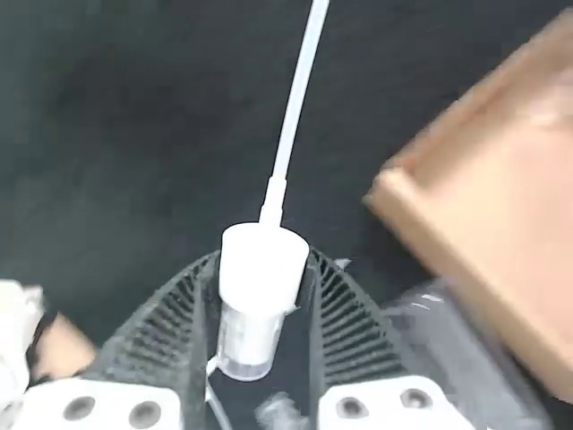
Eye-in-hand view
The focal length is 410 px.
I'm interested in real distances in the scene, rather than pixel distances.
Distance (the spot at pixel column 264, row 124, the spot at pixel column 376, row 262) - 111 millimeters
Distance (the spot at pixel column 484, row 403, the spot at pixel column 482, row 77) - 193 millimeters
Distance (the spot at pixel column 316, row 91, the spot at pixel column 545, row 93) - 142 millimeters
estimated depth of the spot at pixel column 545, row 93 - 252 millimeters
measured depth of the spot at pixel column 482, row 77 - 260 millimeters
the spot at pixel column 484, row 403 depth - 215 millimeters
